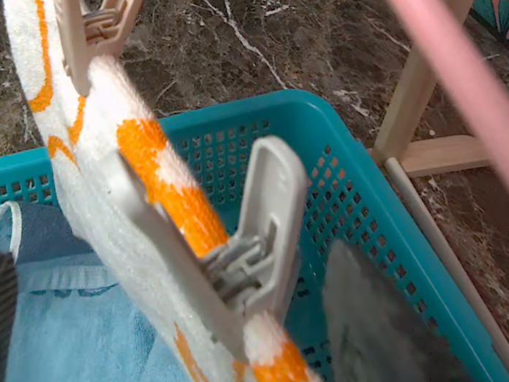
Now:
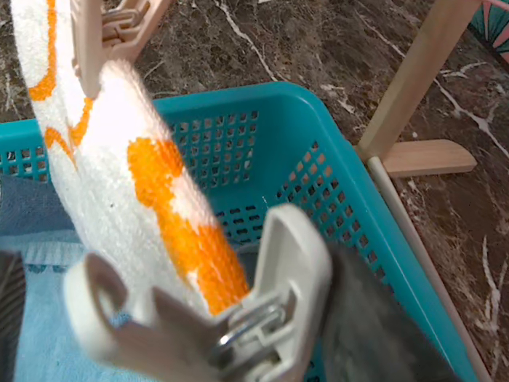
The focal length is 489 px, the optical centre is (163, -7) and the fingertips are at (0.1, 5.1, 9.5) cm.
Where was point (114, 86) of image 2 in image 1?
[101, 80]
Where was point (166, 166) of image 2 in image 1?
[151, 142]
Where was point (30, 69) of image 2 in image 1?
[29, 82]
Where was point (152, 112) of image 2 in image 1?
[135, 98]
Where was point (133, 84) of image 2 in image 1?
[118, 75]
